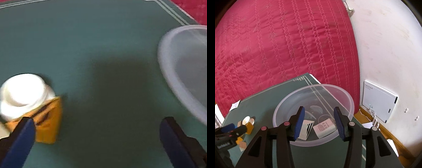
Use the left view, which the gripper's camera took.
### From where this photo was taken, how far away is the white cap at (23, 94) in centimetres?
19.5 centimetres from the camera.

### As seen in the photo, which lies farther from the camera: the orange striped block at (52, 118) or the green mat at (98, 41)?
The more distant is the green mat.

### Checking: how far is the spot at (45, 95) from my camera right now in centimetres?
20.7 centimetres, roughly.

### How far is the spot at (201, 164) from me, looking through this camera in centimetres?
6.8 centimetres or so.

### Quick check: how far is the white cap at (23, 94) from the spot at (165, 28) in centimetres?
Best guess: 28.8 centimetres.

### Which of these is closer to the viewer: the spot at (165, 28) or the spot at (73, 117)?
Closer: the spot at (73, 117)

### Identify whichever of the spot at (45, 48) and the spot at (55, 156) lies farther from the camera.
The spot at (45, 48) is more distant.

### What distance is the spot at (128, 77) from the camera at in centimetres?
Roughly 25.4 centimetres.

